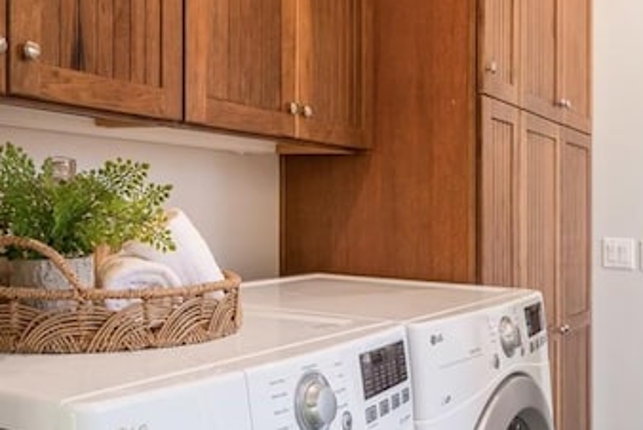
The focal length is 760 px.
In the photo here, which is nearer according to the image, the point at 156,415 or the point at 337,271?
the point at 156,415

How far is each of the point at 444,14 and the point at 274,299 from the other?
0.93 meters

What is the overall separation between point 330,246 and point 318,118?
1.50 feet

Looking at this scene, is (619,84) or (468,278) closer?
(468,278)

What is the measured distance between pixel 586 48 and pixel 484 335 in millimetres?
1832

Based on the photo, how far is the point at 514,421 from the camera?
1603 mm

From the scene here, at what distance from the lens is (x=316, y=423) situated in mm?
957

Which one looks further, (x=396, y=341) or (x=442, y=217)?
(x=442, y=217)

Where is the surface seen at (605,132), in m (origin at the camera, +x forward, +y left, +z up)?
(2.93, -1.11, 0.32)

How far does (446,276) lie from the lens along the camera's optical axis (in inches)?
79.5

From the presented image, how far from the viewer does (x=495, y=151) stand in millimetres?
2061

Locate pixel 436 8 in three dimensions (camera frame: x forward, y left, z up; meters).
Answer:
(2.05, -0.31, 0.55)

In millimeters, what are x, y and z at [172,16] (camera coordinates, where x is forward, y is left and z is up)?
(1435, 271, 363)

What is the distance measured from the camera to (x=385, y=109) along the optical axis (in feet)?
6.89

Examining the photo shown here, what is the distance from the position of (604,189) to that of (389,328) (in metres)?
1.99

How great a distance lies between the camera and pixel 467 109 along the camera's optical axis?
2.00m

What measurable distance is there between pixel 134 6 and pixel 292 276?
38.6 inches

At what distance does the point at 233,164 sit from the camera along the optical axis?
208 centimetres

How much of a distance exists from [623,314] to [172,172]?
1880mm

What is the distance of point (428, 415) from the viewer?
1.23 meters

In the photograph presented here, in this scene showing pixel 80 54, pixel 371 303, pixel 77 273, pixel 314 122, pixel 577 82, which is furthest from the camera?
pixel 577 82

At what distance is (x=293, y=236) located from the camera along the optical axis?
2236mm

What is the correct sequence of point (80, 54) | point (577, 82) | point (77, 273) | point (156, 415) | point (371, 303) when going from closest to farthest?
point (156, 415)
point (77, 273)
point (80, 54)
point (371, 303)
point (577, 82)
